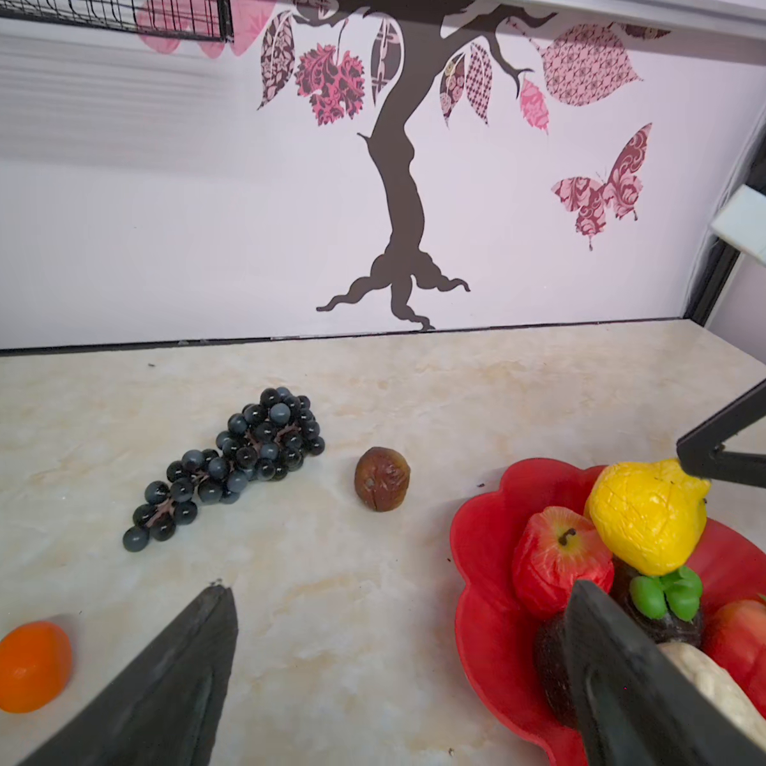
Question: What's the vertical misalignment between the gripper heading and the red fruit seen at (760, 642), seen in the wrist cam (millimeters)? Count down as positive.
Answer: +169

Question: Is the smaller lemon less than 120 millimetres from the gripper's fingertips? Write 1 for yes and 0 for no.
Answer: 0

Question: Is the fig seen at (382, 474) less than 100 millimetres from where the fingers end? Write 1 for yes and 0 for no.
Answer: 0

Question: Determine the left-right offset of the red fruit seen at (760, 642) from the fingertips. Measure in millimeters. Use signs: + is left.
Answer: -223

